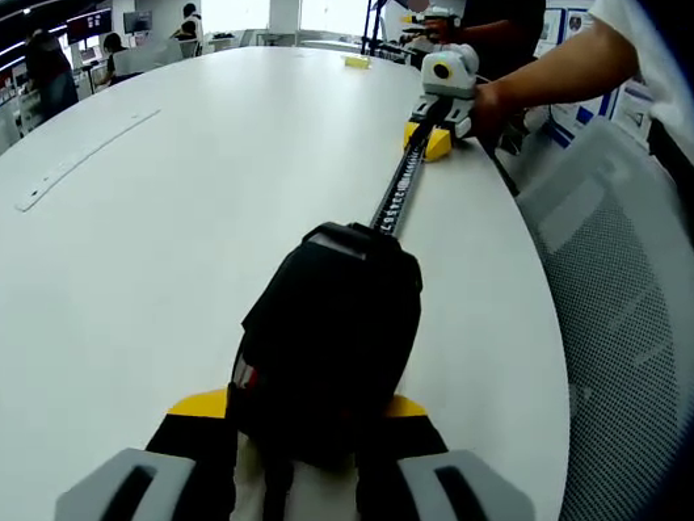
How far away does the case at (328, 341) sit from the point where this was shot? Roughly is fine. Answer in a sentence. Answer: The case at (328, 341) sits about 7 cm away.
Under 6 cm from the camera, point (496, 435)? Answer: no
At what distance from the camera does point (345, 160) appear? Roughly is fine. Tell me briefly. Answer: Roughly 29 cm from the viewpoint.
